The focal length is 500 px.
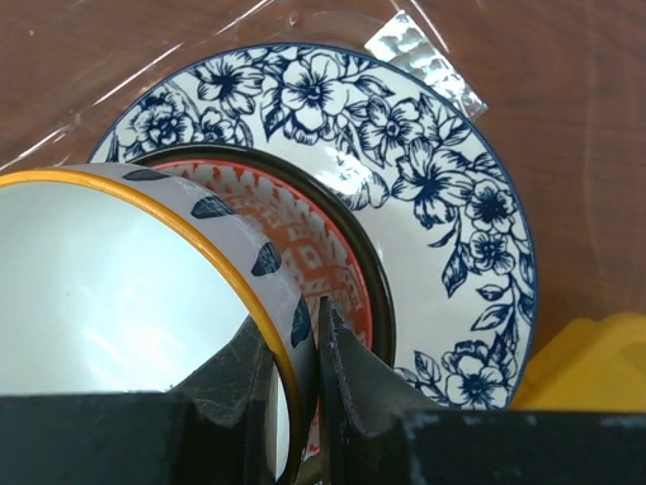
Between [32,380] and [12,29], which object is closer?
[32,380]

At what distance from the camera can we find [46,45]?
0.986ft

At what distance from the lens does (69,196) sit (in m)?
0.137

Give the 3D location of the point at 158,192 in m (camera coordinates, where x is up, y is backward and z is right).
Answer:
(0.012, -0.116, -0.039)

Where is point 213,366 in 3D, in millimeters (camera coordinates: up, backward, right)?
(-23, -92, -20)

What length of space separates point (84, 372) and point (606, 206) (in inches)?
11.02

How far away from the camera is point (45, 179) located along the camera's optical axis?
0.395 feet

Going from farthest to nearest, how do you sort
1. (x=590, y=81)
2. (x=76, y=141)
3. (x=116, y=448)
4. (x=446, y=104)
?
(x=76, y=141) > (x=590, y=81) > (x=446, y=104) > (x=116, y=448)

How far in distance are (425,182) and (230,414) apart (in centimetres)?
17.4

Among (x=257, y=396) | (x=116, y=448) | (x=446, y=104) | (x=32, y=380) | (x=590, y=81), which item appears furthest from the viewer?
(x=590, y=81)

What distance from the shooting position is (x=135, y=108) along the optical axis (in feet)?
0.727

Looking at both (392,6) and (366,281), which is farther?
(392,6)

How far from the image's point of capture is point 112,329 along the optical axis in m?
0.165

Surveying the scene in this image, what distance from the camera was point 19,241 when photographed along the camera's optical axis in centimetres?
14.0

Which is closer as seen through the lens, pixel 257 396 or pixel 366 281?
pixel 257 396

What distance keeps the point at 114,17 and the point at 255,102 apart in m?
0.139

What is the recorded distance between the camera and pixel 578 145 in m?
0.287

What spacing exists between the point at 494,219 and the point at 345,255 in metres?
0.086

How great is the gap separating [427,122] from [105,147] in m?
0.144

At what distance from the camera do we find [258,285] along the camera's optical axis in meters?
0.112

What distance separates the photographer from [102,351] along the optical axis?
16.5 cm

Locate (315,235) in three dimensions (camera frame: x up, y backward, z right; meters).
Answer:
(0.002, -0.157, -0.002)

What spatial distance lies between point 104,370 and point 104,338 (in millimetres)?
11
